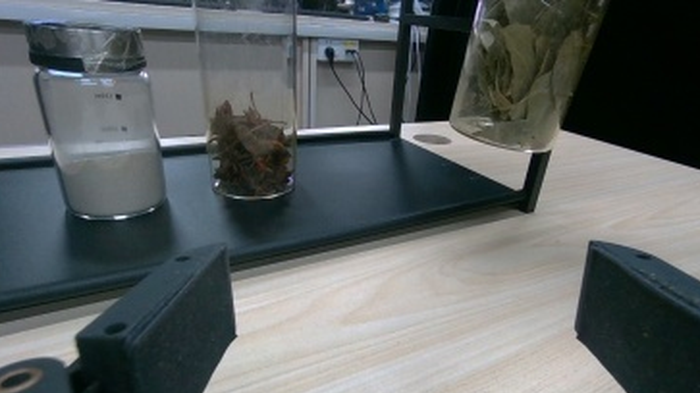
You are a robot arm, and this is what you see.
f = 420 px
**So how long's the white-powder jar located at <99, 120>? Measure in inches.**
about 4.2 inches

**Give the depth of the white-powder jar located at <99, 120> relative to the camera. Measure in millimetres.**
about 228 millimetres

